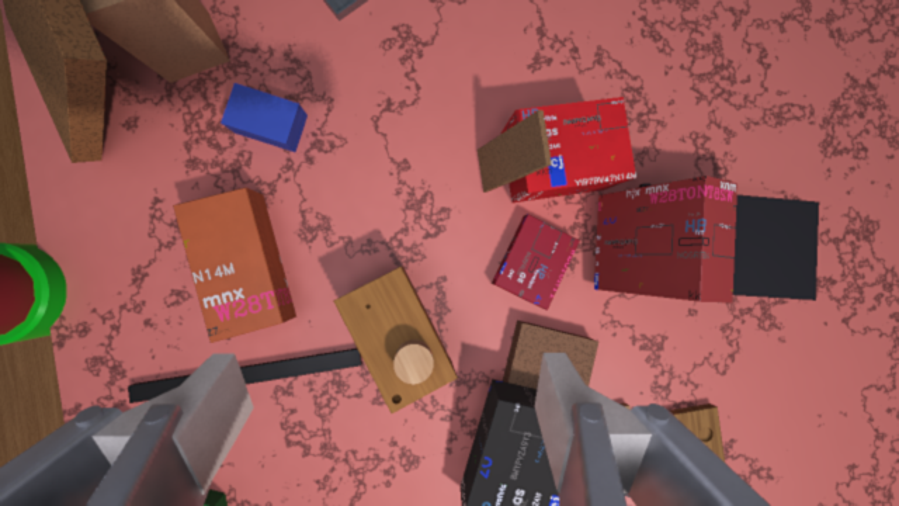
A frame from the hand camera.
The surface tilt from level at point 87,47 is 41 degrees.
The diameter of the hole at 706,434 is 1.5 centimeters.
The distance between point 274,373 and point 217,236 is 13.5 centimeters.
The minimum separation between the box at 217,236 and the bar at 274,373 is 3.1 centimeters.
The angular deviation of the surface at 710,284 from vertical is 70 degrees.
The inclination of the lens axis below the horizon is 85 degrees.
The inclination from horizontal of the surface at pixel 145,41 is 90 degrees.
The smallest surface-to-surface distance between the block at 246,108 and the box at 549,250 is 23.0 centimeters.
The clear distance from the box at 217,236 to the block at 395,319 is 5.0 centimeters.
